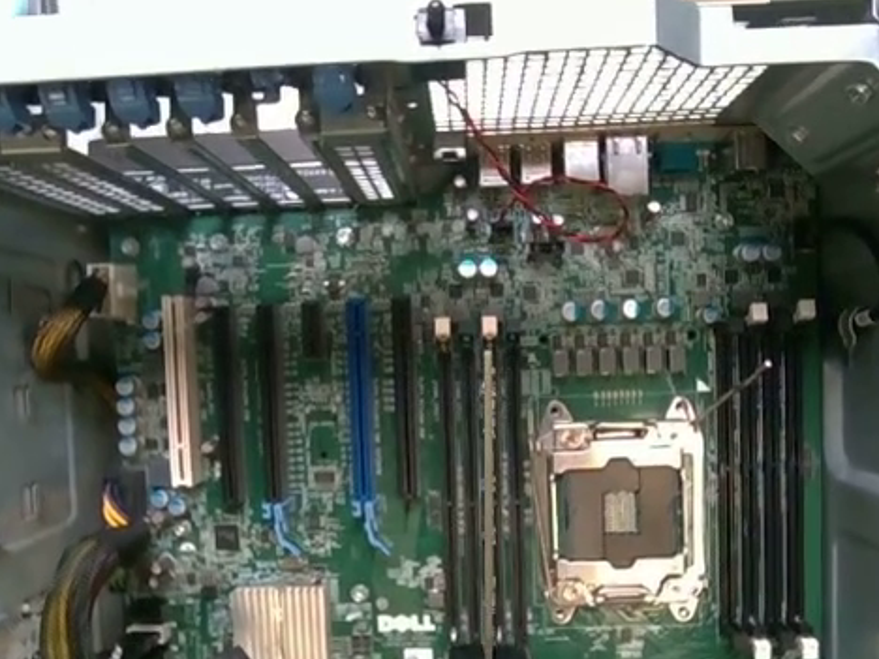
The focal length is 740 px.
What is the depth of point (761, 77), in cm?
24.9
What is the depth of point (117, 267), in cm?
32.3
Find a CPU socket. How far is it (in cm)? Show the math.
Position in the image: (620, 507)
Opposite edges: (617, 423), (623, 603)
Span in the image = √((623 − 617)² + (603 − 423)²) = 180 px
True span ≈ 8.2 cm
Depth = focal length × true span ÷ span in the image = 740 × 8.2 ÷ 180 = 33.7 cm
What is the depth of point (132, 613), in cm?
34.3
